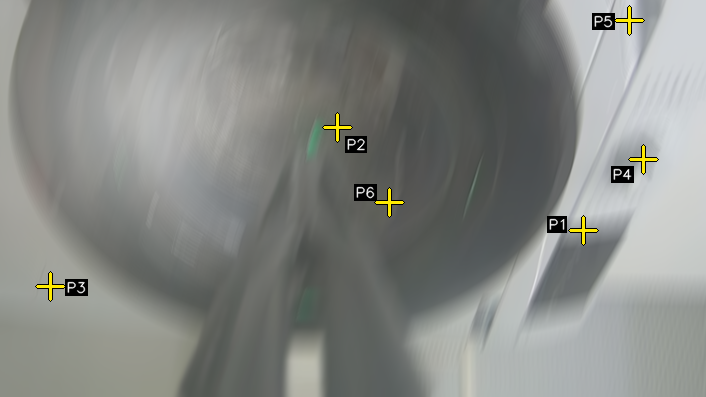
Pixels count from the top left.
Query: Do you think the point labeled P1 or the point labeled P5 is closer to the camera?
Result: the point labeled P5
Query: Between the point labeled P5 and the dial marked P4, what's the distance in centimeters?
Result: 14.6cm
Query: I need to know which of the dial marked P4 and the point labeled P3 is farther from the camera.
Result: the point labeled P3
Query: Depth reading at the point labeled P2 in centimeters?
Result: 44.1cm
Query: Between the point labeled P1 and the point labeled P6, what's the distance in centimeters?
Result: 23.3cm
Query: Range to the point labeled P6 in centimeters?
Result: 48.7cm
